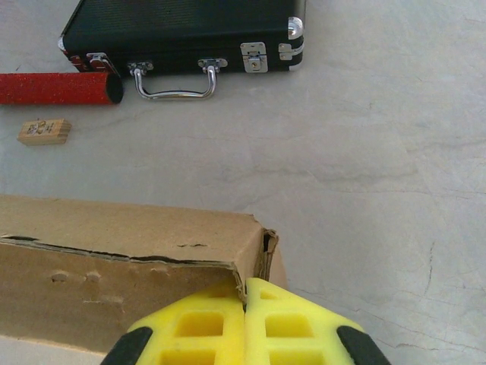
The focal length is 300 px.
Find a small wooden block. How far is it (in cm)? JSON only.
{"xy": [39, 132], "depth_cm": 36.8}
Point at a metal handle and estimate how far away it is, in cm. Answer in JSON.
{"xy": [211, 66], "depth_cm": 34.3}
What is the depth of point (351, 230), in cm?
26.4
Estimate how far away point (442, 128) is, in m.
0.291
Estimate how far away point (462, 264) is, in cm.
23.7
